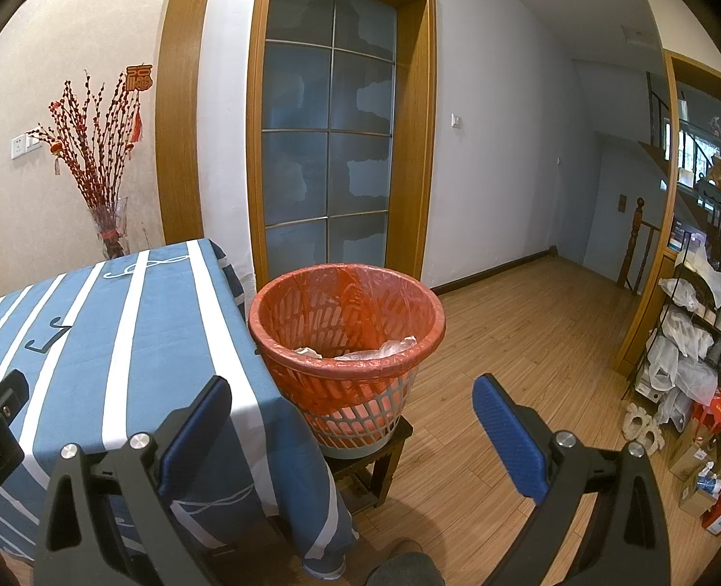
More than 90cm between the camera and the lined bin? Return a boolean. Write 'skip' for anything that's not in the picture.
false
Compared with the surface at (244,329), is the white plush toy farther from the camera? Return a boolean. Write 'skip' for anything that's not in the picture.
skip
